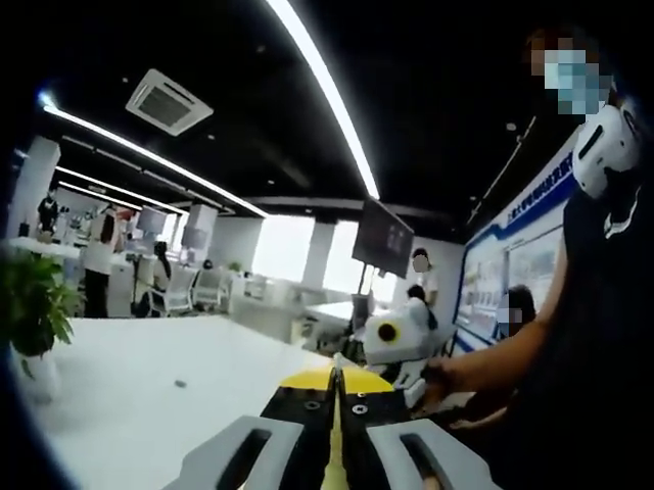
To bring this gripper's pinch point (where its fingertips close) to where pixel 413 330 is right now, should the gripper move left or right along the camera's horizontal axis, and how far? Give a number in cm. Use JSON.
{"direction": "right", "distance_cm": 8.9}

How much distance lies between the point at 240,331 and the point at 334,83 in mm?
1800

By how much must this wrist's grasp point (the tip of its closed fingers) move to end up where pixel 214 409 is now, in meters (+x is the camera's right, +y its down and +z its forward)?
(-0.316, 0.318, 0.273)

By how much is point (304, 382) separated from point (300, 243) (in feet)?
17.676

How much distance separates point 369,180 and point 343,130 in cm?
104.1

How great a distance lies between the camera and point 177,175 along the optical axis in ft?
11.771

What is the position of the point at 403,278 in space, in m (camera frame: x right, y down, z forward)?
(0.443, 0.079, 1.433)

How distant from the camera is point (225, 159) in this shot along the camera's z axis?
291.2 centimetres

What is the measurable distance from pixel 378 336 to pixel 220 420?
0.461m

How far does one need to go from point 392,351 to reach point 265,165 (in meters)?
3.682

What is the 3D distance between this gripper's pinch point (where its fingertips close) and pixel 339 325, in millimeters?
2229

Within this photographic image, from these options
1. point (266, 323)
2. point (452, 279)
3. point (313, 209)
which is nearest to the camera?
point (266, 323)

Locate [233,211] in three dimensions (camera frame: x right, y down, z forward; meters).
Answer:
(-3.018, -1.584, 5.598)

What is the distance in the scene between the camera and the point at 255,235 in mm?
5556

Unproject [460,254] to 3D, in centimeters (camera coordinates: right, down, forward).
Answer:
(270.3, -26.5, 425.0)

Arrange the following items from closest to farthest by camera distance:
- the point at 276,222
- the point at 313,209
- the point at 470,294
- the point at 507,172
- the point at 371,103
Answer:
the point at 371,103 → the point at 507,172 → the point at 470,294 → the point at 313,209 → the point at 276,222

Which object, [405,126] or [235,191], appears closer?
[405,126]

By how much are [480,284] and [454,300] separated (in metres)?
1.262

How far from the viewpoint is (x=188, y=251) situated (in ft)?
10.262

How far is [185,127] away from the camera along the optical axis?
156.7 cm

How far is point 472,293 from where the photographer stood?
317.4cm

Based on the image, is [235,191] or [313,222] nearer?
[235,191]

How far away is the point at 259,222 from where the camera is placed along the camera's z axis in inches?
220.92

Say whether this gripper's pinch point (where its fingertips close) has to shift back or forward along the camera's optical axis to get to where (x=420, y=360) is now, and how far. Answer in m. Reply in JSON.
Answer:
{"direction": "forward", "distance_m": 0.101}

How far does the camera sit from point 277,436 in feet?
0.155

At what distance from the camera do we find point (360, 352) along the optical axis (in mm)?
1106

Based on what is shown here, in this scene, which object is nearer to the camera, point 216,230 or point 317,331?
point 317,331
